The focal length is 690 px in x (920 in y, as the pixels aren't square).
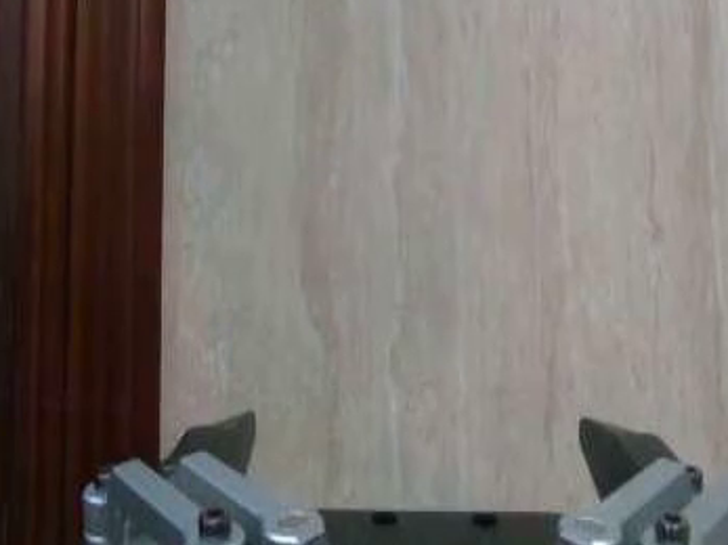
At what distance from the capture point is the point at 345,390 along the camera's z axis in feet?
1.181

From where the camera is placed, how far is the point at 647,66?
46.6cm

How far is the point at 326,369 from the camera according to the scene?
35.6 centimetres

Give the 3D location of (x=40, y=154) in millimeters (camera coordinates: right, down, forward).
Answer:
(-142, -39, 298)

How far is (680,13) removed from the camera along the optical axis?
1.584 feet

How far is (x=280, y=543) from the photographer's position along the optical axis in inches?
4.83

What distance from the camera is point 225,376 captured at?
333 millimetres

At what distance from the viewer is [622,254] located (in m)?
0.448

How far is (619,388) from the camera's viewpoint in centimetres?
44.4

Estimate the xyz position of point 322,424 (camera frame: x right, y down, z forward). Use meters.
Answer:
(-0.022, 0.058, 0.354)

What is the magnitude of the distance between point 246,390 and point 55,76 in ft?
0.458

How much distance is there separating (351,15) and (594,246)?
196 mm

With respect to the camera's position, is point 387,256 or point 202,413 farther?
point 387,256

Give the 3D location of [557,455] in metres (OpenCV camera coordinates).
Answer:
(0.118, 0.084, 0.419)

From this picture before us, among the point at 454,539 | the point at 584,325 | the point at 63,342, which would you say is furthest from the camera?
the point at 584,325

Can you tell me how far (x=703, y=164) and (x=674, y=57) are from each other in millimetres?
63

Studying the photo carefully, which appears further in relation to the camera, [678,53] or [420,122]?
[678,53]

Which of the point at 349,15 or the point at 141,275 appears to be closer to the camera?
the point at 141,275

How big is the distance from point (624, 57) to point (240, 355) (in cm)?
30.3

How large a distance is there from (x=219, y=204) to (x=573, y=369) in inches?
9.22

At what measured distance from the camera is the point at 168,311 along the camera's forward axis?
0.323 meters

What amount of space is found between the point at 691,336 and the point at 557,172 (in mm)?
143

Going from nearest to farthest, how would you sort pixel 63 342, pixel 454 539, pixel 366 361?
pixel 454 539 → pixel 63 342 → pixel 366 361
